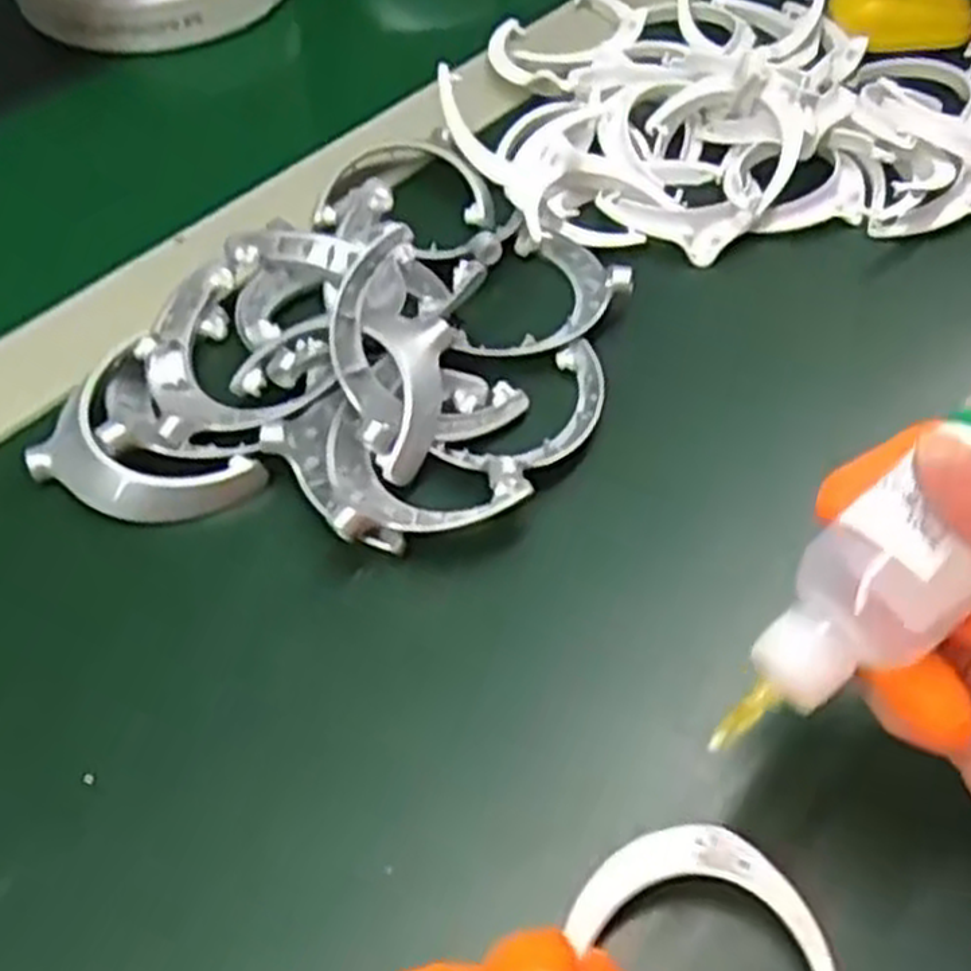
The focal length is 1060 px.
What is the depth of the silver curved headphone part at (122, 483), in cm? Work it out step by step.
Edges: (100, 365), (241, 503)
Physical span: about 6.4 cm
Span in the image = sqrt((241 - 100)^2 + (503 - 365)^2) = 197 px
Depth = focal length * physical span / span in the image = 1060 * 6.4 / 197 = 34.4 cm
